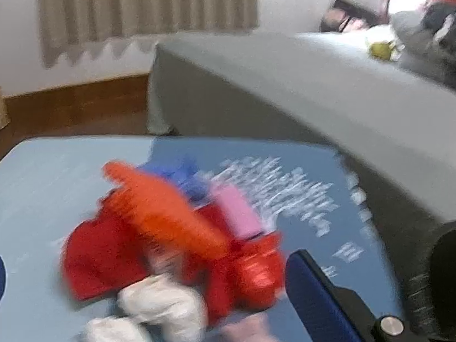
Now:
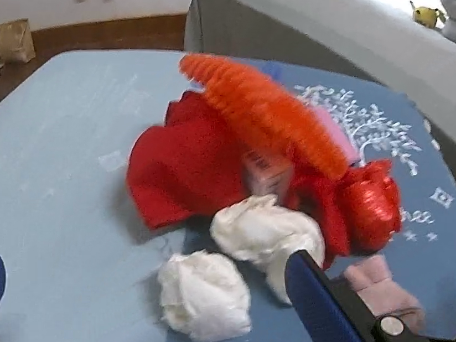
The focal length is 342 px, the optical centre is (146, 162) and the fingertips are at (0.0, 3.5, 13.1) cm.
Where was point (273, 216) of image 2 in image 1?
[160, 291]
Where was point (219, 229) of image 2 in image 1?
[123, 301]
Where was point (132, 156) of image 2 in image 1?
[68, 246]
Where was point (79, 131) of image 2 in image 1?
[35, 220]
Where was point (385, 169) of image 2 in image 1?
[273, 241]
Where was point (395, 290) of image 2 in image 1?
out of view
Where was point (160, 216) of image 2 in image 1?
[88, 290]
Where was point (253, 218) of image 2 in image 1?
[146, 293]
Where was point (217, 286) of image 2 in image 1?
[120, 340]
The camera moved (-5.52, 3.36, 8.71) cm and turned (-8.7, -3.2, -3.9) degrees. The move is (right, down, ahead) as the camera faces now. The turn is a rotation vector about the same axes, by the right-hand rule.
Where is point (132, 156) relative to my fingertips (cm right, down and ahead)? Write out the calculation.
In image 1: (68, 246)
Lens distortion: too large to triangulate
Depth ≈ 24.2 cm
Right of the camera = (x - centre x) * depth / focal length = (132 - 146) * 24.2 / 342 = -1.0 cm
Down from the camera = (y - centre y) * depth / focal length = (156 - 162) * 24.2 / 342 = -0.4 cm
From the fingertips = (right, down, depth) - fingertips = (-1.0, -0.4, 24.2) - (0.0, 3.5, 13.1) = (-1.0, -3.9, 11.1) cm
Would closing now pinch that exact spot? no
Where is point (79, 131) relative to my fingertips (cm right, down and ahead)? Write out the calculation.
In image 1: (35, 220)
Lens distortion: too large to triangulate
Depth ≈ 36.7 cm
Right of the camera = (x - centre x) * depth / focal length = (79 - 146) * 36.7 / 342 = -7.2 cm
Down from the camera = (y - centre y) * depth / focal length = (131 - 162) * 36.7 / 342 = -3.3 cm
From the fingertips = (right, down, depth) - fingertips = (-7.2, -3.3, 36.7) - (0.0, 3.5, 13.1) = (-7.2, -6.8, 23.6) cm
Would closing now pinch that exact spot? no
